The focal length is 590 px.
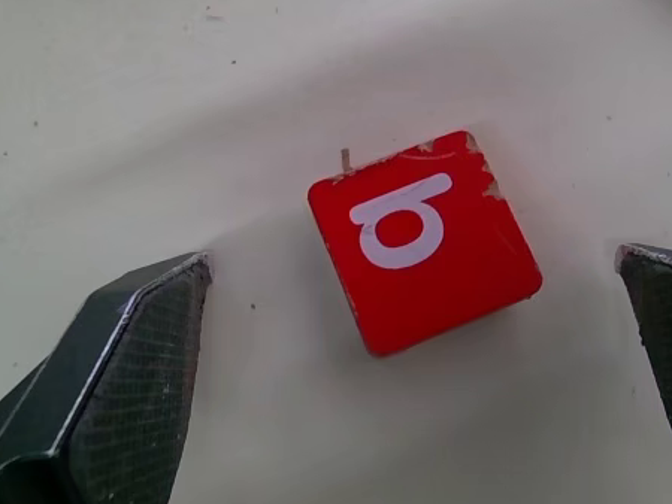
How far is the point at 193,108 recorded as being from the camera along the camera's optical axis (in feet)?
0.367

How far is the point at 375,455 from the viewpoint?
97 millimetres

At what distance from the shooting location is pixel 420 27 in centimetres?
11.3

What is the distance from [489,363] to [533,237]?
0.079 ft

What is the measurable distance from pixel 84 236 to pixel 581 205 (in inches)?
3.55

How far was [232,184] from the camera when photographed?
109 millimetres

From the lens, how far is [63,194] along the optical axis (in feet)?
0.359

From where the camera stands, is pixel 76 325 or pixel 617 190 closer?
pixel 76 325

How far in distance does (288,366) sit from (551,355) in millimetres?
44

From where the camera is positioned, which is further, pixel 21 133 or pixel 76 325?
pixel 21 133

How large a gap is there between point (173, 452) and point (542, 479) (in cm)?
5.6

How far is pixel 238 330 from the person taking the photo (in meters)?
0.103

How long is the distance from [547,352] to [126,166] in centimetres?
8.2

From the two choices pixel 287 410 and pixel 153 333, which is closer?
pixel 153 333

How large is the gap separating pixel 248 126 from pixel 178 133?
0.043 feet

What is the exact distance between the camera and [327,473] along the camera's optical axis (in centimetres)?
9.7

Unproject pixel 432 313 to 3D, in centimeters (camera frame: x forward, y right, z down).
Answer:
(9.2, 1.5, 1.0)

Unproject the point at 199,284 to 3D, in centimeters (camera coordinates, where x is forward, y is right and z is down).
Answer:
(9.7, -2.2, 0.5)

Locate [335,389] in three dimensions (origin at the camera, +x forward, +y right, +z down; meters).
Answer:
(0.100, 0.000, 0.023)

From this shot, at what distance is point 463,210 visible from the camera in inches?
3.73

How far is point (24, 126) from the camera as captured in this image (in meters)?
0.113
